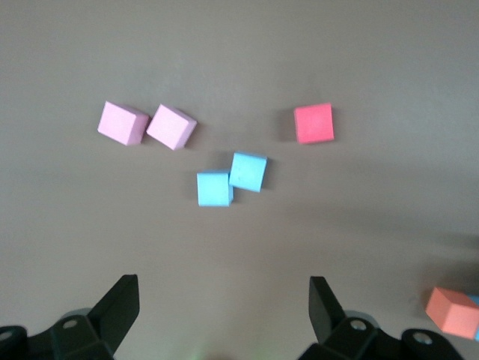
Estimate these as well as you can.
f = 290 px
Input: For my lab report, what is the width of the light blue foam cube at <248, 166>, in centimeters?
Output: 6.1 cm
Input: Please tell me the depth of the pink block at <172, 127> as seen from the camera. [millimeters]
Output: 536 mm
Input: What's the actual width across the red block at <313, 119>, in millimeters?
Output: 62 mm
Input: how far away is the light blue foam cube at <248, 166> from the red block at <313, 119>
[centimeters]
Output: 14.1 cm
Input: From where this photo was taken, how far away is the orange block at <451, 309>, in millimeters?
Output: 549 mm
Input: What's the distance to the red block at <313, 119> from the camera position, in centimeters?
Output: 50.6 cm
